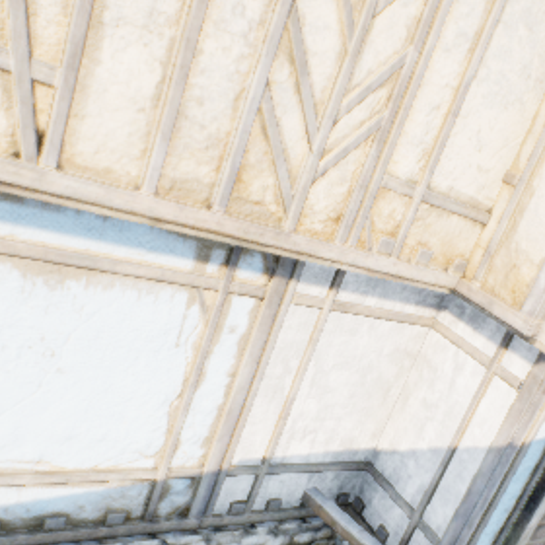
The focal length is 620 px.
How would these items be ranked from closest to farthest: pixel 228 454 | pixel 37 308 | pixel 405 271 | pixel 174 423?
1. pixel 37 308
2. pixel 405 271
3. pixel 174 423
4. pixel 228 454

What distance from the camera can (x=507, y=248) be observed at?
492 centimetres

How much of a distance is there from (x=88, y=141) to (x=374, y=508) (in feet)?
15.7

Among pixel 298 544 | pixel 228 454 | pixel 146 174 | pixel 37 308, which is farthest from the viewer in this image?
pixel 298 544

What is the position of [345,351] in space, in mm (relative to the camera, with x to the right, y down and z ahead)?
(720, 777, 5864)

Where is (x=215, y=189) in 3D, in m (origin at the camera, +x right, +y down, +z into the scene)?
(-0.32, -0.47, 4.05)

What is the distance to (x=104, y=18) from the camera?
11.4ft

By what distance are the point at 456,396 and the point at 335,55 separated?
11.1 ft

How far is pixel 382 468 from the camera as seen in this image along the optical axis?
6.49 metres

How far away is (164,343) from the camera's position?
4997 millimetres

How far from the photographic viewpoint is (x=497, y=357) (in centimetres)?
544

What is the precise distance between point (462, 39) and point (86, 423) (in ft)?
12.9

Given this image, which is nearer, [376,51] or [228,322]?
[376,51]

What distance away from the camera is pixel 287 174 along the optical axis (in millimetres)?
4173

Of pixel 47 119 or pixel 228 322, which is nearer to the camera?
pixel 47 119

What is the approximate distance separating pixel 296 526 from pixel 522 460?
8.26 feet

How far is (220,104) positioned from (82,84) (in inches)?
29.1

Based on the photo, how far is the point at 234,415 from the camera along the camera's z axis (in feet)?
18.1

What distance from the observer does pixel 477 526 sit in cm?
530

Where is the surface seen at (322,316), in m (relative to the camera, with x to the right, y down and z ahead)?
(0.47, 0.42, 5.52)

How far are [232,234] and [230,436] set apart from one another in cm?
226

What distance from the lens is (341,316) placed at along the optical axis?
567cm

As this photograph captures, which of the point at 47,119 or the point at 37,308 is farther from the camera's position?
the point at 37,308
